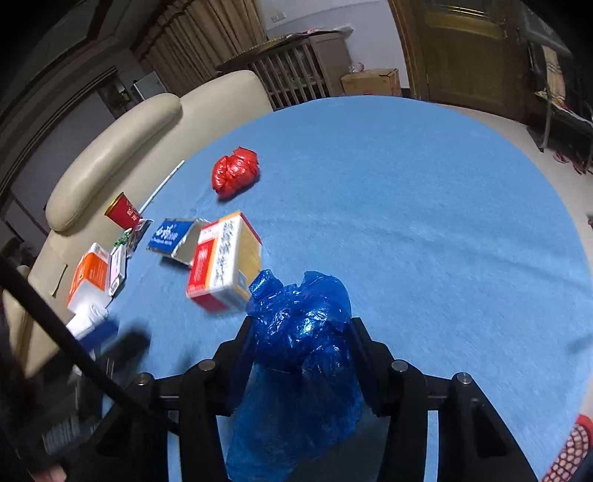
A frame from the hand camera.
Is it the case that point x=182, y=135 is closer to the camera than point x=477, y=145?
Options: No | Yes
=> No
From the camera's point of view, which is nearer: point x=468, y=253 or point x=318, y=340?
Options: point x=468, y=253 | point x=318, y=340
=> point x=318, y=340
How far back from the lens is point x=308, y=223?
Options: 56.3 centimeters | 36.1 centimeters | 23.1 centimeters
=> 23.1 centimeters
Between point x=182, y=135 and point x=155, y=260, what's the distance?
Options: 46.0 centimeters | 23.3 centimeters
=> 46.0 centimeters
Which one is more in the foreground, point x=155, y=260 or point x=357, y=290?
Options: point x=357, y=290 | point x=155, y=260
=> point x=357, y=290
